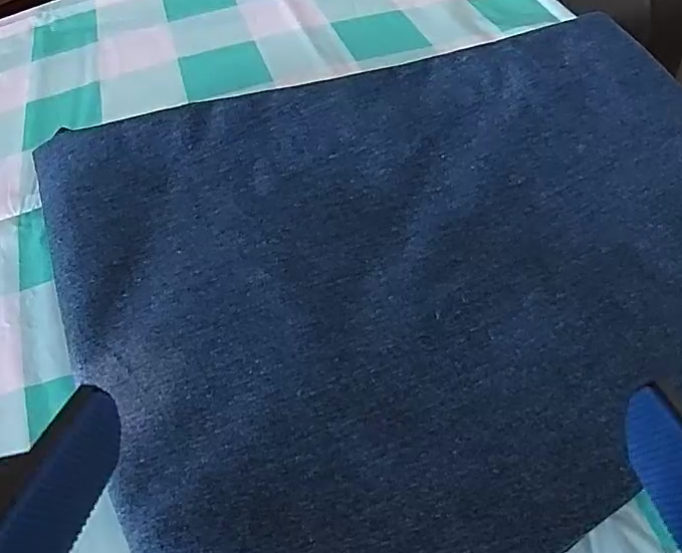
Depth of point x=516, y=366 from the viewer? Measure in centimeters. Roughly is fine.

The depth is 22 centimeters.

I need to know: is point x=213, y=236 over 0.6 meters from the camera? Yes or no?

no

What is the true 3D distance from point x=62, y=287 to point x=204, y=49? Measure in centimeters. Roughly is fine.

I'd say 22 centimeters.

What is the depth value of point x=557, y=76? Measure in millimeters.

292 millimeters from the camera.

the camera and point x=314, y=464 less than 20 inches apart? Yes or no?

yes

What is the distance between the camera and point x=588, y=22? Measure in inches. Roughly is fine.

12 inches or so.

